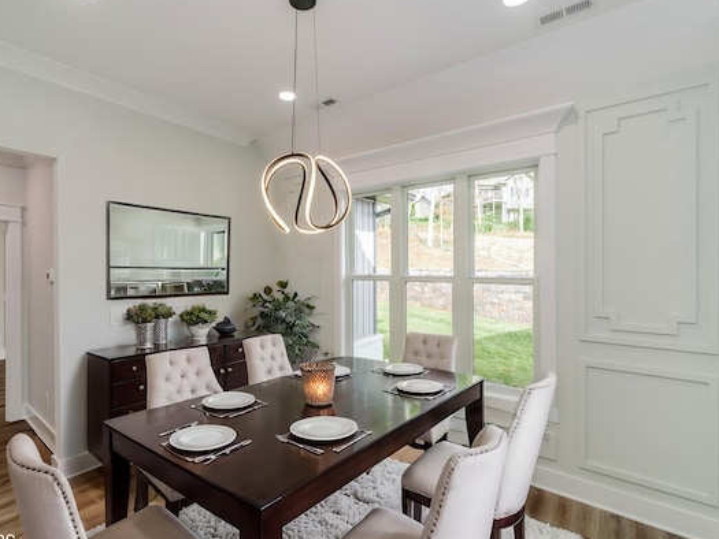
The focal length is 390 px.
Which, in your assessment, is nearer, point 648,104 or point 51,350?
point 648,104

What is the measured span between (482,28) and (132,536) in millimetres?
3173

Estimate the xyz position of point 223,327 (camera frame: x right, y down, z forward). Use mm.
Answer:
(-1342, 575, 3735)

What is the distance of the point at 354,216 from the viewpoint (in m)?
4.15

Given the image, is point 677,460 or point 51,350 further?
point 51,350

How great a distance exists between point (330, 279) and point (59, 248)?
7.93 feet

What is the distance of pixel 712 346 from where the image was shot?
2393 mm

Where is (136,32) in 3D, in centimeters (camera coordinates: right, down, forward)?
(-141, -150, 238)

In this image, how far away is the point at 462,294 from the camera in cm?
346

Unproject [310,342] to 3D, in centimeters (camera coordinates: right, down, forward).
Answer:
(-54, 79, 417)

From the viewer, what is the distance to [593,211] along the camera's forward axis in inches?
109

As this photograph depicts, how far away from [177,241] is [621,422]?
3804 mm

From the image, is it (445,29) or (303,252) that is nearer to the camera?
(445,29)

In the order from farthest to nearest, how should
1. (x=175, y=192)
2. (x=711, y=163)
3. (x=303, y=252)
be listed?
(x=303, y=252)
(x=175, y=192)
(x=711, y=163)

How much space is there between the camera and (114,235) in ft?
10.3

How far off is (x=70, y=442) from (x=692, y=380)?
431cm

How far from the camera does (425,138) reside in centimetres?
341

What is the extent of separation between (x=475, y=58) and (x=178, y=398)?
3.00m

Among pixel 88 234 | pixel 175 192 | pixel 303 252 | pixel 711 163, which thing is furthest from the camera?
pixel 303 252

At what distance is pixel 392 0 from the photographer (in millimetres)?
2217

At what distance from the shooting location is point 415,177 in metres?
3.60

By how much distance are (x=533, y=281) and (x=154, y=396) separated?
9.17 feet

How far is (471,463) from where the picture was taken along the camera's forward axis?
1.12 m
